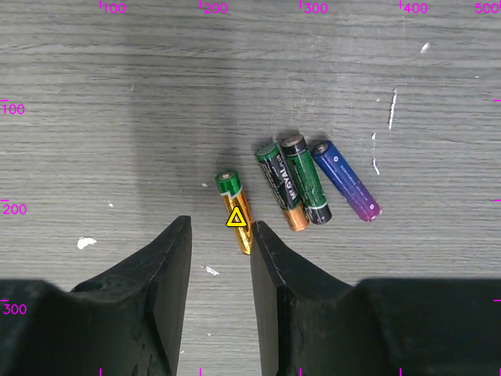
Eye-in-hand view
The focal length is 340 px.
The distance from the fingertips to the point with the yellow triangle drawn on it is 10 mm.
